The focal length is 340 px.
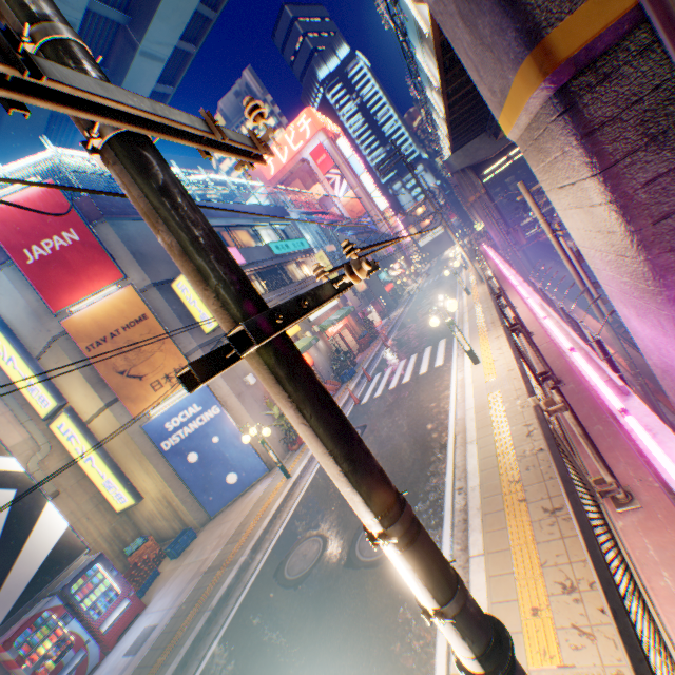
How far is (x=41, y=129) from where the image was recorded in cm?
2067

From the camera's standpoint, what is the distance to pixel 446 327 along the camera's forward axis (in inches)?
694

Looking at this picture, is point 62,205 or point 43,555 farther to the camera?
point 62,205

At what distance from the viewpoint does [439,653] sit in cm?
418

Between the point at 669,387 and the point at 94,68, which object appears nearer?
the point at 94,68

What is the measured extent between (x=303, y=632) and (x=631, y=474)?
561 cm

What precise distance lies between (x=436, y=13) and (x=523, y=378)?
6.17m

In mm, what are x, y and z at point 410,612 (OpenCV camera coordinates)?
(1061, 3978, 4887)

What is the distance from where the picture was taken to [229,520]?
11.7m

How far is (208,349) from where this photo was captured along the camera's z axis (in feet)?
45.1

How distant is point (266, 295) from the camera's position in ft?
62.2

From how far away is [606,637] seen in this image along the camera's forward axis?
126 inches

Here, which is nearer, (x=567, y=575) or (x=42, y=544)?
(x=567, y=575)

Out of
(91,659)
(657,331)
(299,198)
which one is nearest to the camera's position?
(657,331)

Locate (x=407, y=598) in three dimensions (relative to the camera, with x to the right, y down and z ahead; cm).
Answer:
(106, 395, 511)

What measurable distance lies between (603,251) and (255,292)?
18.9 ft

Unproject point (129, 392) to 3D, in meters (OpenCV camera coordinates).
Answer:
(-7.63, 2.03, 12.37)

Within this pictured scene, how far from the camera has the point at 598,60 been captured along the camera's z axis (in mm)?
3486

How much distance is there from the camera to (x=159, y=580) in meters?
10.8

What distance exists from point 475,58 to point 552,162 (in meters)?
2.00

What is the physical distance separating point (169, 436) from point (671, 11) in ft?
48.7

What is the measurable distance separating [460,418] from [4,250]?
52.8 ft

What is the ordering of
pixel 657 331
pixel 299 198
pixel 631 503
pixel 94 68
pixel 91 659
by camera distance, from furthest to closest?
pixel 299 198, pixel 91 659, pixel 657 331, pixel 631 503, pixel 94 68
